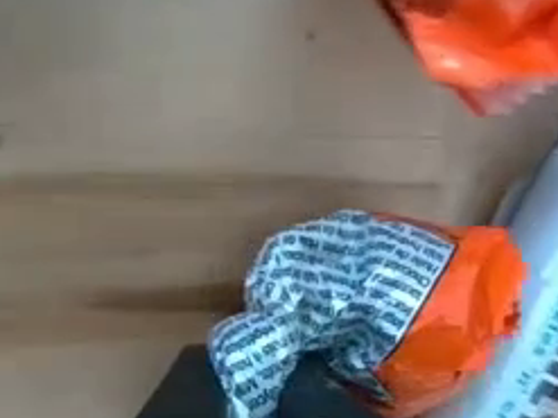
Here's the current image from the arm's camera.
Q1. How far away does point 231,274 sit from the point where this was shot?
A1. 113 millimetres

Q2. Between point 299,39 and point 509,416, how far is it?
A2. 69 millimetres

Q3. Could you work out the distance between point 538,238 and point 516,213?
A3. 7 millimetres

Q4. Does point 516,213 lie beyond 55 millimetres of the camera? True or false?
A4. true

